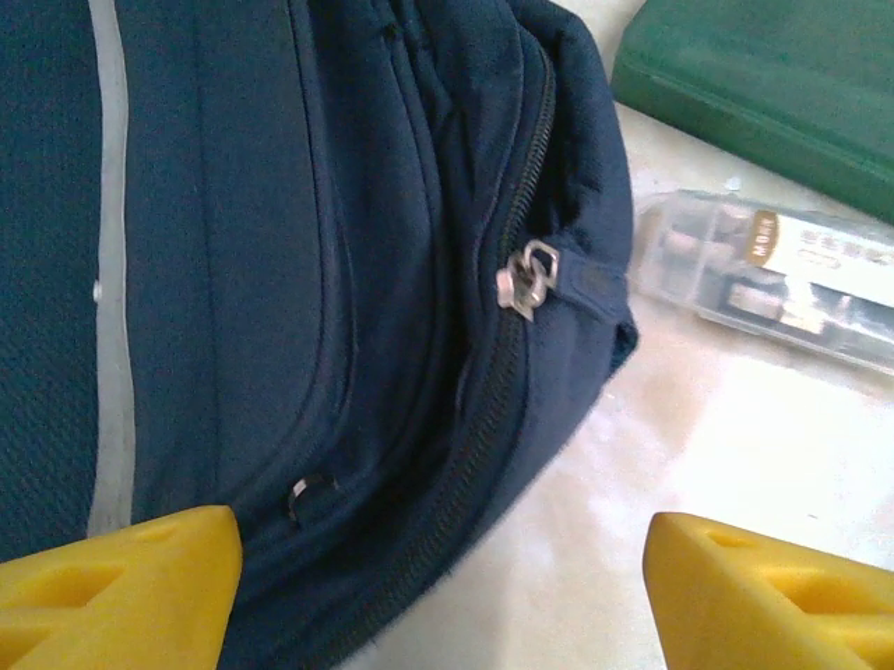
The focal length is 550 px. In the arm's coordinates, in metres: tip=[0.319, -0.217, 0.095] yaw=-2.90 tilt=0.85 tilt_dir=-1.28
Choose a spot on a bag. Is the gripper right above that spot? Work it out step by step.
Bag: pixel (355, 217)
Going straight down, the gripper lands at: (445, 543)
Gap right in the picture ≈ -0.024 m
Gap up in the picture ≈ 0.080 m
Picture right, in the arm's axes = (cos(yaw), sin(yaw)) = (cos(-2.90), sin(-2.90)) = (-0.971, -0.239)
Picture up, in the arm's axes = (-sin(yaw), cos(yaw)) = (0.239, -0.971)
Move = gap right × picture right + gap up × picture up = -0.024 × (-0.971, -0.239) + 0.080 × (0.239, -0.971) = (0.042, -0.072) m
Goal = tip + move = (0.319, -0.217) + (0.042, -0.072) = (0.361, -0.289) m
Length of the move = √(0.042² + (-0.072)²) = 0.083 m
Lined up (within 0.02 m)? 0.083 ≥ 0.02, so no
